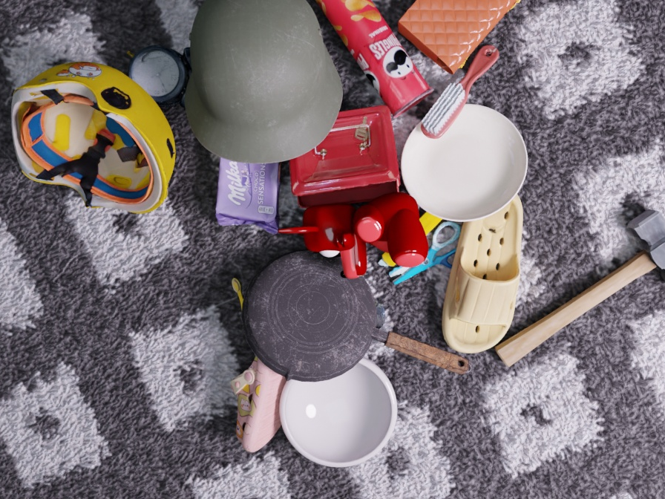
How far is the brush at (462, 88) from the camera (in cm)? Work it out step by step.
Edge pixels: (494, 46), (426, 136)
True size across the line of sight ~ 16.5 cm
Size in the image = sqrt((494 - 426)**2 + (136 - 46)**2) = 113 px
Focal length ~ 680 px
Distance from the camera = focal length * true size / size in the image = 680 * 16.5 / 113 = 99.3 cm
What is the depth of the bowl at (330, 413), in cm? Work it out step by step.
Edge pixels: (279, 411), (397, 411)
True size across the line of sight ~ 18.1 cm
Size in the image = 397 - 279 = 118 px
Distance from the camera = focal length * true size / size in the image = 680 * 18.1 / 118 = 104.3 cm
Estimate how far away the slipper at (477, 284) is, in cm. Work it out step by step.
Edge pixels: (514, 197), (487, 349)
True size across the line of sight ~ 23.0 cm
Size in the image = sqrt((514 - 487)**2 + (349 - 197)**2) = 154 px
Distance from the camera = focal length * true size / size in the image = 680 * 23.0 / 154 = 101.6 cm
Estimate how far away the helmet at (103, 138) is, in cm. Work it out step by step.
Edge pixels: (12, 137), (174, 138)
True size across the line of sight ~ 23.0 cm
Size in the image = sqrt((174 - 12)**2 + (138 - 137)**2) = 162 px
Distance from the camera = focal length * true size / size in the image = 680 * 23.0 / 162 = 96.5 cm
